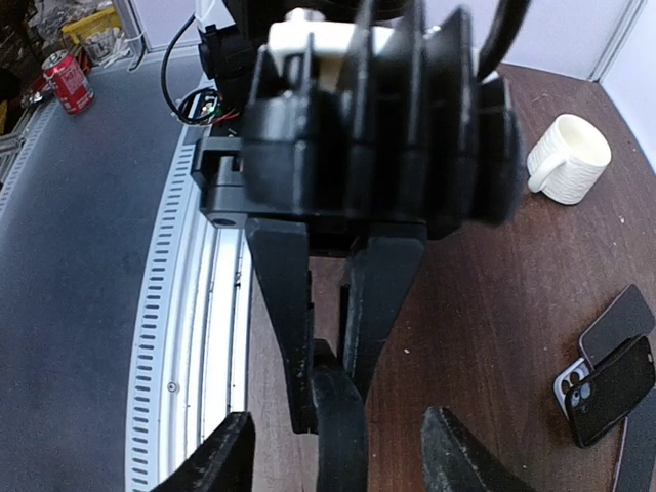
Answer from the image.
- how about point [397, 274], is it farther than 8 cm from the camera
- yes
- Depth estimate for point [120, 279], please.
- about 35.2 cm
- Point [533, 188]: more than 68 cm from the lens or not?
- no
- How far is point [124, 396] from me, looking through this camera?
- about 29.3 cm
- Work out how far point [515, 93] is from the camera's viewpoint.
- about 51.4 cm
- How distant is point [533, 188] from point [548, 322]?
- about 16.8 cm
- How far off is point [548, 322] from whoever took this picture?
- about 33.4 cm
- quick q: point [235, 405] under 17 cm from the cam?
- no
